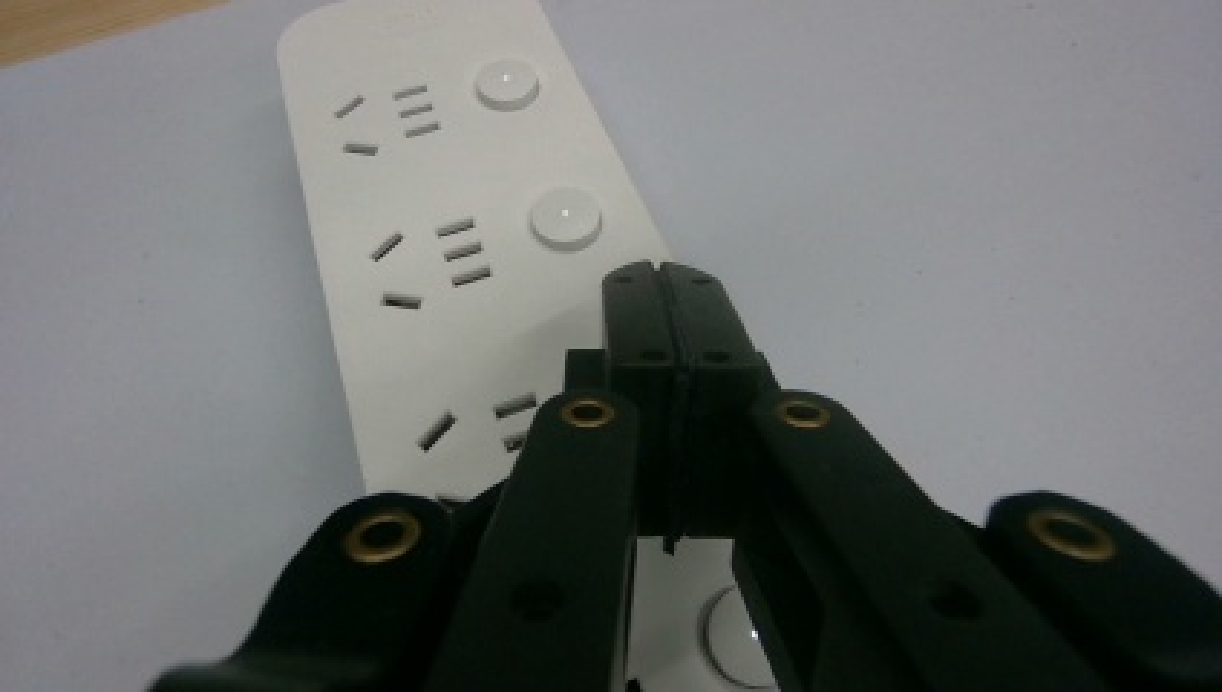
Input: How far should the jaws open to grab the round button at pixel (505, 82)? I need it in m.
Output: The round button at pixel (505, 82) measures 0.014m across.
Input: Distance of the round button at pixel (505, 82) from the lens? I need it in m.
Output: The depth of the round button at pixel (505, 82) is 0.147m.
